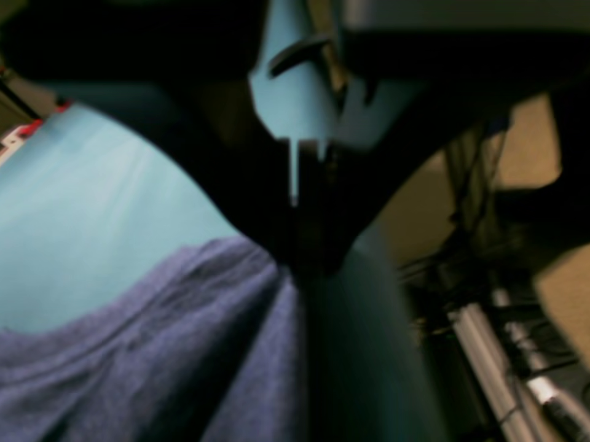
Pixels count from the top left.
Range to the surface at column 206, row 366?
~117 millimeters
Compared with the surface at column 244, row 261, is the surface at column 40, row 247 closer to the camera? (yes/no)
no
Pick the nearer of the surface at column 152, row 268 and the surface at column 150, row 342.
the surface at column 150, row 342
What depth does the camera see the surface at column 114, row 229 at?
~239 millimeters
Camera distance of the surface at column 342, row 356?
~111 millimeters
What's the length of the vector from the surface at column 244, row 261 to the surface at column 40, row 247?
~232 millimeters
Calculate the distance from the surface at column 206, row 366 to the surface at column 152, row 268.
~85 millimeters
